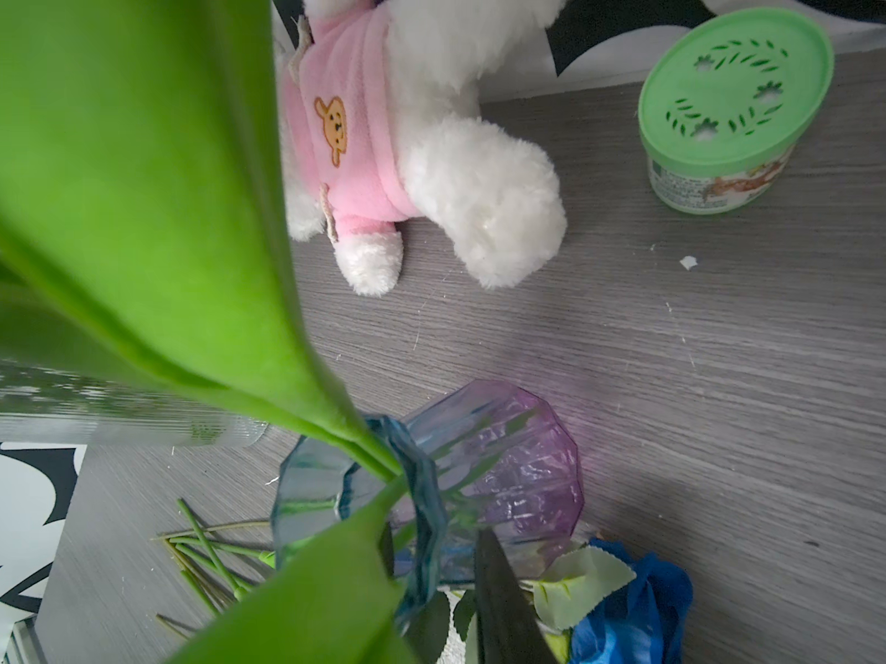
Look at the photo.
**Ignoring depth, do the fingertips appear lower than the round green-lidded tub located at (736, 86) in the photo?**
Yes.

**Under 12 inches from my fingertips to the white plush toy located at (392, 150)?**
Yes.

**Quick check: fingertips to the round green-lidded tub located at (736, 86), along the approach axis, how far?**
4.9 inches.

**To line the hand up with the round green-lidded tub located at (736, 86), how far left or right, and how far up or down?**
Right by 4.7 inches, then up by 4.2 inches.

